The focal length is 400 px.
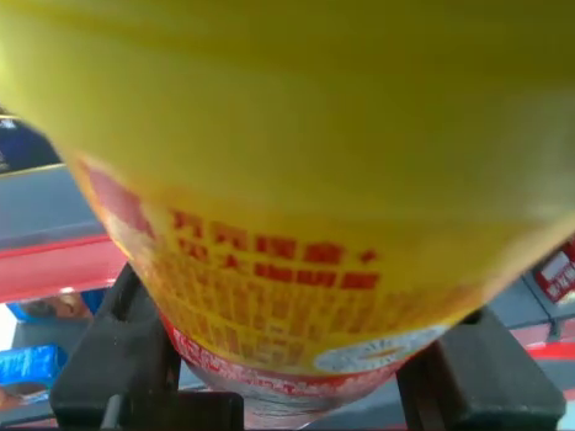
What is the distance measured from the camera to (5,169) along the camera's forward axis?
285mm

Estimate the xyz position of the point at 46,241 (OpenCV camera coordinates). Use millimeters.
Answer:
(-163, 18, 260)

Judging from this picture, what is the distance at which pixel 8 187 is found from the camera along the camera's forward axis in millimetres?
282

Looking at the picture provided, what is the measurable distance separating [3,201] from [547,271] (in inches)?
29.61

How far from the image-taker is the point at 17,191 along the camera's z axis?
280 mm

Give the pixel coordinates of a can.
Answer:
(272,180)

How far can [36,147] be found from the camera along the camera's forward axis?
0.916ft

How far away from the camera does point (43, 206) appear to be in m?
0.27

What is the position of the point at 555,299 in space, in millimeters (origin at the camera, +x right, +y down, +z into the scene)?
(428, 136, 694)

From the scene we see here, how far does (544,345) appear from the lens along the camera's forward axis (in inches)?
28.93

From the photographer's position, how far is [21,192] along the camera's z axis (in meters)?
0.28

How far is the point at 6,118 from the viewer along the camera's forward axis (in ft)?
0.84
